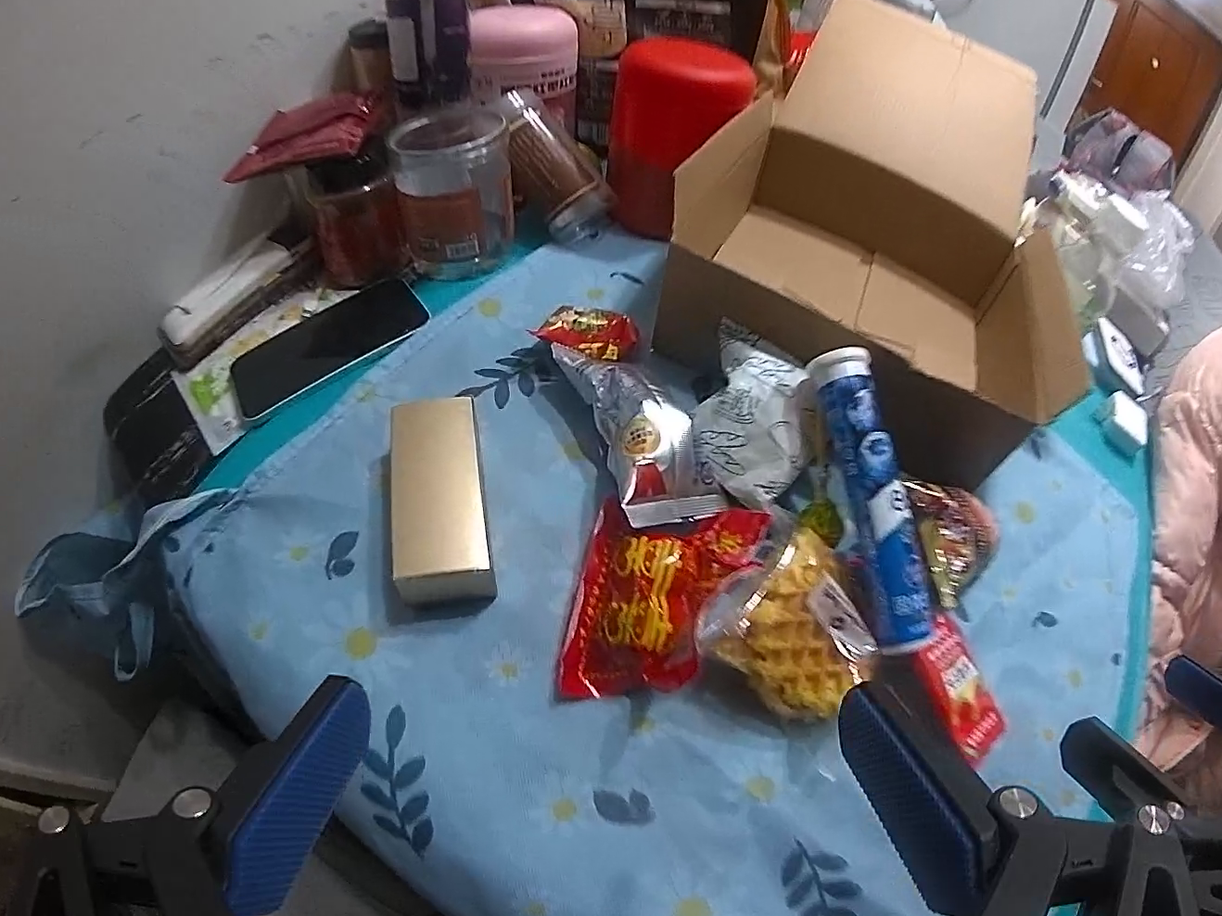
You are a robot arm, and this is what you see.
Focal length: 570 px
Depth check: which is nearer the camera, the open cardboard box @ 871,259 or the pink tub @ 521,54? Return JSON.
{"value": "pink tub"}
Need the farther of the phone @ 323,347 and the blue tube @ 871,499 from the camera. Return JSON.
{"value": "phone"}
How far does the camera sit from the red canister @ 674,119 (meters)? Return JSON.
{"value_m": 0.317}
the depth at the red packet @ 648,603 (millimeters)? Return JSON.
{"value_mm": 241}
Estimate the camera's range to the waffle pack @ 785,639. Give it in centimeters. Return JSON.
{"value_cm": 23.0}
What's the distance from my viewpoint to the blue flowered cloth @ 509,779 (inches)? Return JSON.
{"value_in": 9.0}
